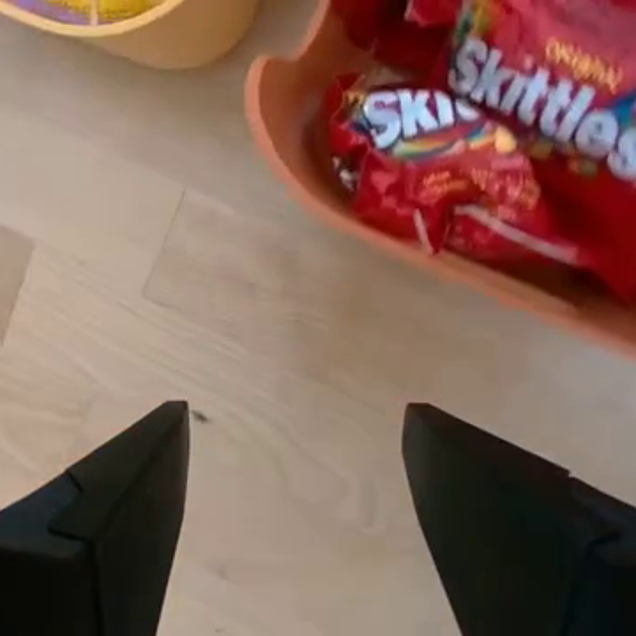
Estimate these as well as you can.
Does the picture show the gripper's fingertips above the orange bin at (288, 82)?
No.

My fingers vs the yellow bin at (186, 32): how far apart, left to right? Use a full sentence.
The sideways correction needed to align the end effector with the yellow bin at (186, 32) is 3 centimeters to the left.

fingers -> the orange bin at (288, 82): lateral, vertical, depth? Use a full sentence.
To touch the orange bin at (288, 82), the robot must shift its gripper 0 centimeters to the left, 6 centimeters up and 6 centimeters forward.

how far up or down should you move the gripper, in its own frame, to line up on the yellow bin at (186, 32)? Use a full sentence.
For the arm to point straight at the yellow bin at (186, 32), its up/down shift in the gripper frame is 7 centimeters up.

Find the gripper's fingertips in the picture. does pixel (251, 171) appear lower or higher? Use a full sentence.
In the picture, pixel (251, 171) appears higher than the gripper's fingertips.

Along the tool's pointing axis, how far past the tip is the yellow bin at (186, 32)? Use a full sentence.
In the gripper's forward direction, the gap from the tips to the yellow bin at (186, 32) measures 7 centimeters.

